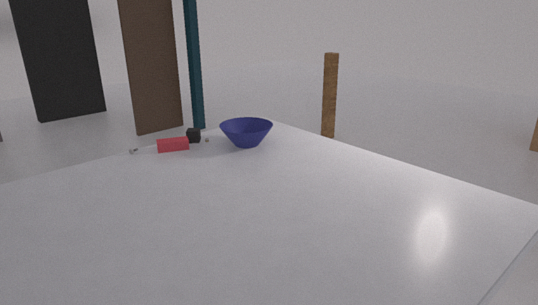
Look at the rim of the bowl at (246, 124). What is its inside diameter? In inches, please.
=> ~5.4 in.
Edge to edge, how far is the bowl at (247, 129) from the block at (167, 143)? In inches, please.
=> ~3.3 in.
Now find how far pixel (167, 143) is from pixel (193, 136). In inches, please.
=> ~3.2 in.
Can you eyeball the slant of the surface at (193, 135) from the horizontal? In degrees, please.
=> ~90 deg.
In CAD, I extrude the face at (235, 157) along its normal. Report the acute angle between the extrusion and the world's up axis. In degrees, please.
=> ~0 deg.
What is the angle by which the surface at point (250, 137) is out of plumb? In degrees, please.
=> ~35 deg.
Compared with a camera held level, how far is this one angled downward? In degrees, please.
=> ~22 deg.
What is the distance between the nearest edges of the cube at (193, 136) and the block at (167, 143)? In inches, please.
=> ~0.3 in.
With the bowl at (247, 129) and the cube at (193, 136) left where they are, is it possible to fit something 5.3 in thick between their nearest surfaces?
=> No.
